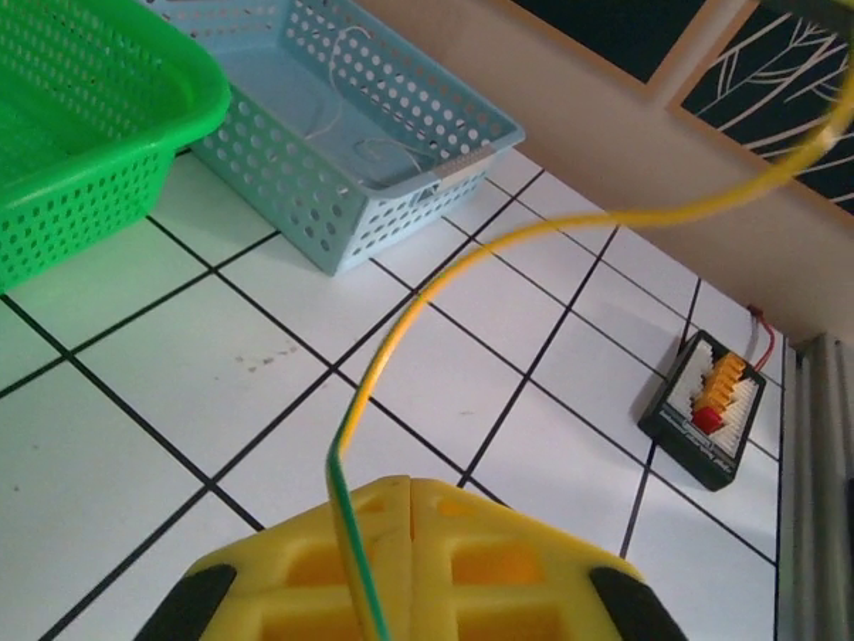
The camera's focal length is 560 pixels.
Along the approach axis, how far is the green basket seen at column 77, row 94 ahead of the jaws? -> 12.7 in
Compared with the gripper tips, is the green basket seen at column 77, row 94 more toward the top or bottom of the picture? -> Top
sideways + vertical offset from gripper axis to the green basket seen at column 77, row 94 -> Left: 8.5 in, up: 1.3 in
